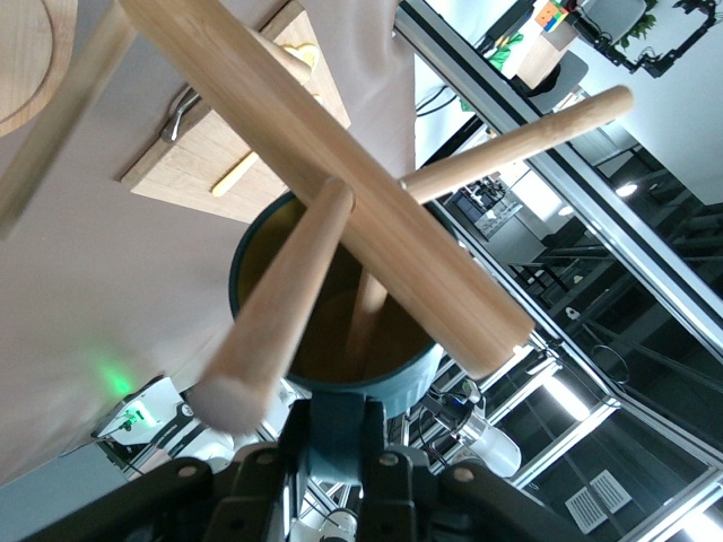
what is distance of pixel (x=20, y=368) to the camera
22.1 inches

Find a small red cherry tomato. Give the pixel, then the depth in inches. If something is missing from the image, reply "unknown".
unknown

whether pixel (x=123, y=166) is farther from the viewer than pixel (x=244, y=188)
nope

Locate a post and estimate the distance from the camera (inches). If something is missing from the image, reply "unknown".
(x=340, y=192), 4.6 inches

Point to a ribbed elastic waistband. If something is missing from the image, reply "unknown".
unknown

